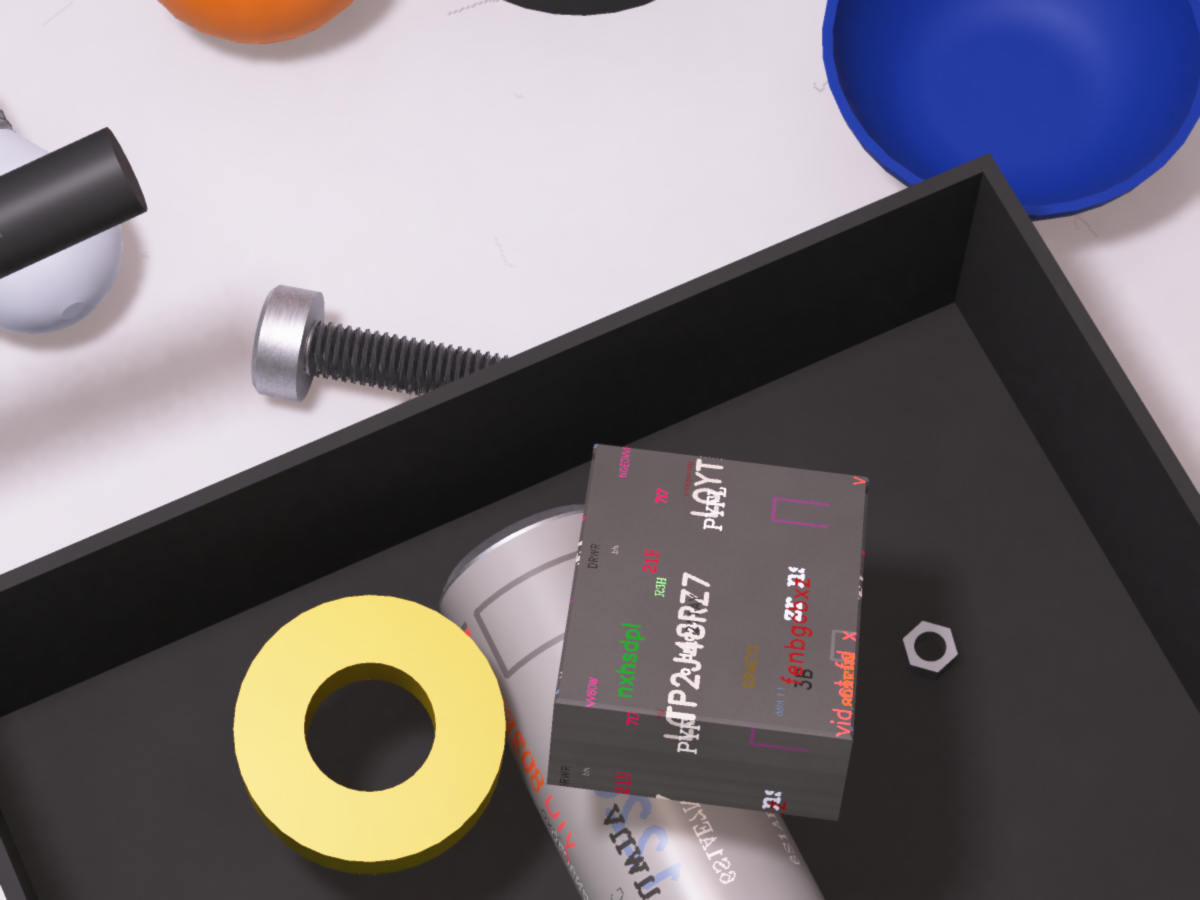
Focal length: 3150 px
Question: What's the distance between the nut seen at (936, 637) and the point at (14, 161), in meters?
Answer: 0.277 m

Question: Say how far the bolt seen at (345, 352) is from the point at (224, 883). Answer in meters.
Answer: 0.146 m

Question: distance camera the nut seen at (936, 637)
Answer in meters.
Answer: 0.828 m

